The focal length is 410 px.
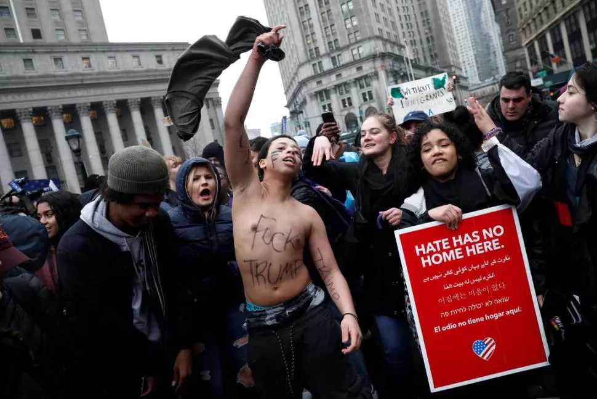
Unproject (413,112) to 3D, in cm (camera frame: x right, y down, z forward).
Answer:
(148, -111, 523)

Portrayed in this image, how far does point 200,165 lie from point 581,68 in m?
3.06

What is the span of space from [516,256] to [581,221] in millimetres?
491

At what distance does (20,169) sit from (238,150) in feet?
189

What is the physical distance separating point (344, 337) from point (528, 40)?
72359 mm

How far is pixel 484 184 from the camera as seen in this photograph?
3.07 meters

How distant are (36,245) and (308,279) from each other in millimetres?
2068

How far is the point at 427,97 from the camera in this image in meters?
7.00

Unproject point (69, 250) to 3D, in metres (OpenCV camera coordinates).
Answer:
(-1.47, 0.33, 2.63)

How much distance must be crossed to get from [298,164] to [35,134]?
57.0 metres

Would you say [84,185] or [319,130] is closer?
[319,130]

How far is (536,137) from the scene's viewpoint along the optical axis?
425 cm

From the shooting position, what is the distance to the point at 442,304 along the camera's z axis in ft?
9.95

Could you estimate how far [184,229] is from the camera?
339 centimetres

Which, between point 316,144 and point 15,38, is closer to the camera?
point 316,144

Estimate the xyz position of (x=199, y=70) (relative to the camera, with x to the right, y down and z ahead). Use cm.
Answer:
(-62, -81, 258)

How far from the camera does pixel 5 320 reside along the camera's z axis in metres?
2.38

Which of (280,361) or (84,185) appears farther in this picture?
(84,185)

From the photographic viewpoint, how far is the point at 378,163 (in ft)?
12.1

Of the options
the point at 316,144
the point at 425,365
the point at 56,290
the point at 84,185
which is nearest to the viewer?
the point at 425,365

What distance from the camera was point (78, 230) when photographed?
270 centimetres

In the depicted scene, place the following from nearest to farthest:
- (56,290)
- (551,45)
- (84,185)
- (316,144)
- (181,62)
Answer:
(181,62)
(56,290)
(316,144)
(84,185)
(551,45)

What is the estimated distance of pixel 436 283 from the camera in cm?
305
